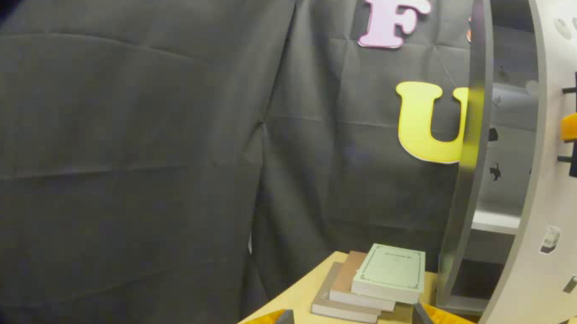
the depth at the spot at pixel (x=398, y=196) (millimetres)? 912 millimetres
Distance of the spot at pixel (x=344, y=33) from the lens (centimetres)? 107.1 centimetres
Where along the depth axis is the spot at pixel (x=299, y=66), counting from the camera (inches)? 43.7 inches
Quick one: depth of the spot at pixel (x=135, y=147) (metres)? 0.749 metres
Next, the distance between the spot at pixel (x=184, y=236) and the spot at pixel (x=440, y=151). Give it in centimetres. 96.9 centimetres
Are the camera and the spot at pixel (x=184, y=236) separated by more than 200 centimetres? no
